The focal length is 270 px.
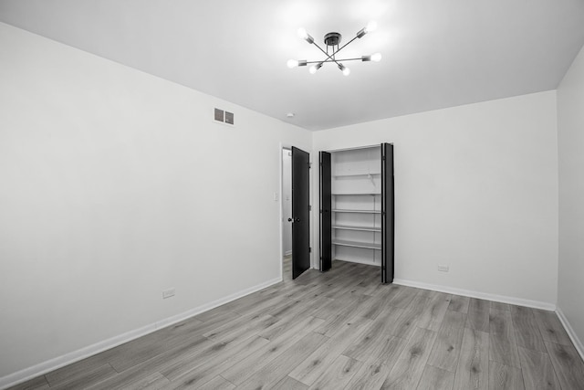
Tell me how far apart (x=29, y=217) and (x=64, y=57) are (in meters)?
1.33

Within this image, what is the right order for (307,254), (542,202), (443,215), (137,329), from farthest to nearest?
(307,254)
(443,215)
(542,202)
(137,329)

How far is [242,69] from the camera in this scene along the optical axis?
2.68m

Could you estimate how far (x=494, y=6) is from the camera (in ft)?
5.78

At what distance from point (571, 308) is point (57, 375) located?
15.0 feet

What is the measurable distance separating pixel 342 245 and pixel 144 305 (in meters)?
3.62

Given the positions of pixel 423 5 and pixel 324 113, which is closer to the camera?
pixel 423 5

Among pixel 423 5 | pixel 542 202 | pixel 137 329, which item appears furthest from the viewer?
pixel 542 202

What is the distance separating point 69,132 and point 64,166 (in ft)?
0.94

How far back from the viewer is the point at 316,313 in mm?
3154

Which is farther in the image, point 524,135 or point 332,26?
point 524,135

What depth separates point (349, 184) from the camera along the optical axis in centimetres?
541

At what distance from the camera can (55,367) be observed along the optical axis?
7.04ft

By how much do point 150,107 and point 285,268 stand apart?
11.5 feet

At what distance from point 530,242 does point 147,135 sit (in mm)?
4640

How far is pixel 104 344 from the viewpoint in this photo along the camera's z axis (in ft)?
7.93

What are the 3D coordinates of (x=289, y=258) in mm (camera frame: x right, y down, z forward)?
(-49, 1370, 5777)

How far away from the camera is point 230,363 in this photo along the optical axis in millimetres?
2227

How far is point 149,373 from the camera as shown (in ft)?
6.95

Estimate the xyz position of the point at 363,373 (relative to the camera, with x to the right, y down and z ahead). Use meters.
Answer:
(0.56, 1.39, 2.11)

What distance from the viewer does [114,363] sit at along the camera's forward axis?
7.34ft

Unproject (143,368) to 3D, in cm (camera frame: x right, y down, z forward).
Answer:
(-120, 140, 217)

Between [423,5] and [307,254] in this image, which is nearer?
[423,5]
